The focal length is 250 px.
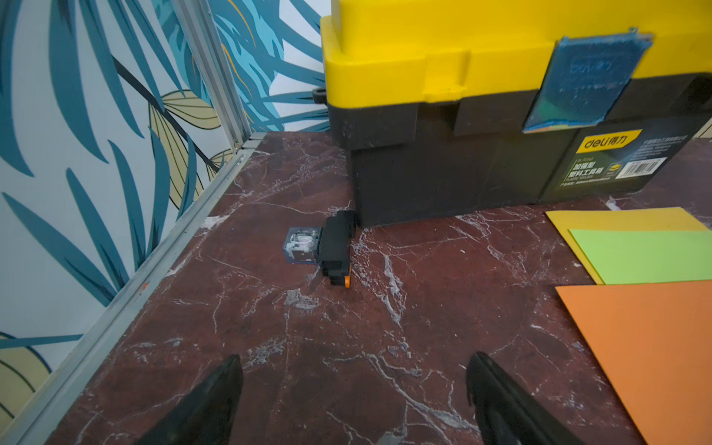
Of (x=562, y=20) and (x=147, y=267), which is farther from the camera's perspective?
(x=147, y=267)

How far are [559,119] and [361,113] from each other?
5.96 inches

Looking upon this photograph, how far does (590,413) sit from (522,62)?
21.4cm

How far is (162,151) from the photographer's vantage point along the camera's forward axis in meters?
0.336

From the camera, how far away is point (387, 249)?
0.252 m

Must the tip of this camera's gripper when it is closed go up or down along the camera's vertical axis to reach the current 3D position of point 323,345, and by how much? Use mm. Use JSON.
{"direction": "down", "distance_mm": 40}

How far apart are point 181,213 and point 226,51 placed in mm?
247

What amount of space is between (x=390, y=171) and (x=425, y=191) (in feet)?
0.149

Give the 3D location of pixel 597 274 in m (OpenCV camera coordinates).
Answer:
(0.216, 0.044, 0.222)

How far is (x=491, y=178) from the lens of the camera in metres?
0.237

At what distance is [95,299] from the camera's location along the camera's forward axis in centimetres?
26.4

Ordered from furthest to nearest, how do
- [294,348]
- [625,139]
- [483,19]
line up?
[625,139]
[294,348]
[483,19]

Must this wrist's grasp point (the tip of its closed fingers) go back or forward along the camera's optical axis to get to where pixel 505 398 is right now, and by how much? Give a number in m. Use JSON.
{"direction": "back", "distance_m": 0.023}

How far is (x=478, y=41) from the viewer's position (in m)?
0.154

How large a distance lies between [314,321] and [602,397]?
204mm

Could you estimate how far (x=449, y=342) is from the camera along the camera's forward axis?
0.627 ft

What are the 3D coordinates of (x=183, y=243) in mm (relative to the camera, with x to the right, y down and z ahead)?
(-195, 23, 282)

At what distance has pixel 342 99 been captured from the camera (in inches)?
6.28

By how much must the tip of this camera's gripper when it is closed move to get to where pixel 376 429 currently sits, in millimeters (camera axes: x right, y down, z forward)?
(14, 73, 63)

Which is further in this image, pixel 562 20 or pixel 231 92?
pixel 231 92

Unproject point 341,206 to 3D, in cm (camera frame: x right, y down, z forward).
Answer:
(-1.6, -1.7, 29.8)

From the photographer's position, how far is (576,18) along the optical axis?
15.3cm

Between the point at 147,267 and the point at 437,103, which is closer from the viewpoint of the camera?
the point at 437,103

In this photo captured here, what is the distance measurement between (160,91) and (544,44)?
0.418m

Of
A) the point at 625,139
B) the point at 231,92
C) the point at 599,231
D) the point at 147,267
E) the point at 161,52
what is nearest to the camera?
the point at 625,139

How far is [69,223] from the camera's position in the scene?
0.240 meters

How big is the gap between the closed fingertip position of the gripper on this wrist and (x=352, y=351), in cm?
10.4
